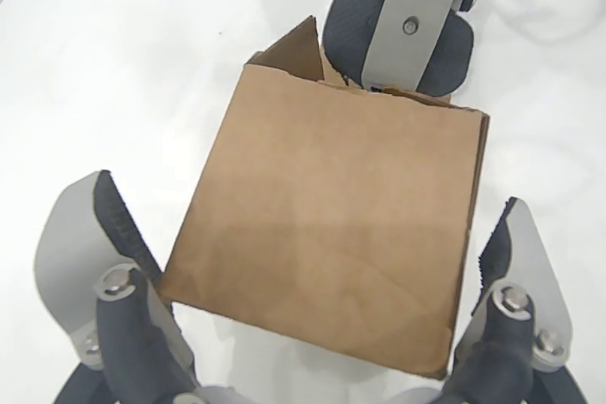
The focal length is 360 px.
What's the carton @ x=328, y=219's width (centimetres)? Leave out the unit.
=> 7.9
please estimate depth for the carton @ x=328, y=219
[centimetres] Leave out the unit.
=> 10.0
